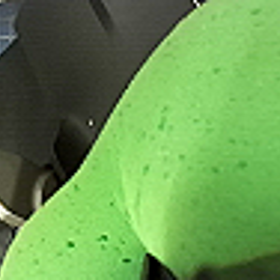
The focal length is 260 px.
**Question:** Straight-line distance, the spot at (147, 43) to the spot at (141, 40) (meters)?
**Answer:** Roughly 0.008m in a straight line.

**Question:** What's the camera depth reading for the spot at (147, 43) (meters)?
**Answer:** Depth: 0.304m.

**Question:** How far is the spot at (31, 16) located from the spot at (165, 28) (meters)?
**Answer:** The distance is about 0.202m.

